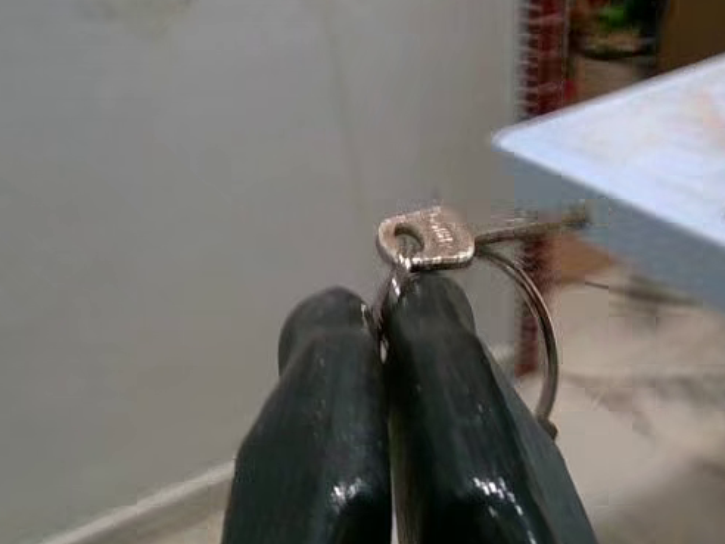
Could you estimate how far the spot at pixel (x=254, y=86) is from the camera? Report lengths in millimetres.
Approximately 791 mm.

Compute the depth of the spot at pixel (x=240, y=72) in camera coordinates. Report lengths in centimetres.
Its depth is about 78 cm.

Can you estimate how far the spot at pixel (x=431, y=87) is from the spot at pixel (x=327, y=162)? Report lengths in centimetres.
Looks like 19 cm.

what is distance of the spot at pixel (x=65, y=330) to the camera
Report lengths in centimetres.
79 cm, roughly.

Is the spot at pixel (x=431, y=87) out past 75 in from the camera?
Nope

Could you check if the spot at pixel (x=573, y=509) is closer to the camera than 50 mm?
Nope

